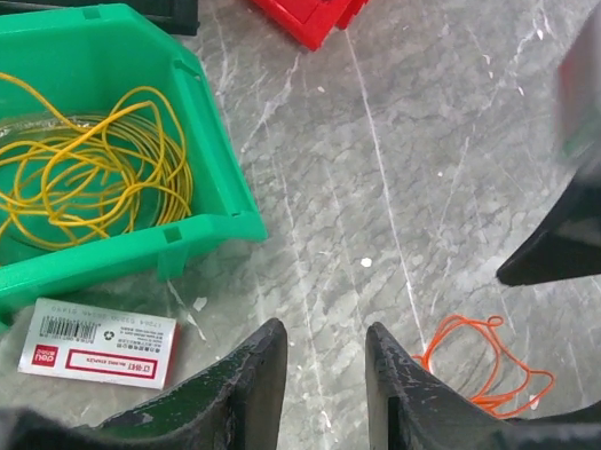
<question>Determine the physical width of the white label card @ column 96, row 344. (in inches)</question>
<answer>1.5</answer>
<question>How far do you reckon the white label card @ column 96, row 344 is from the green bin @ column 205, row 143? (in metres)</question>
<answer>0.120</answer>
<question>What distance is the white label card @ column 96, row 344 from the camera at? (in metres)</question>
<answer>0.252</answer>
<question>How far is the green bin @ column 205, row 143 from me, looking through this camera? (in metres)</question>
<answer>0.269</answer>
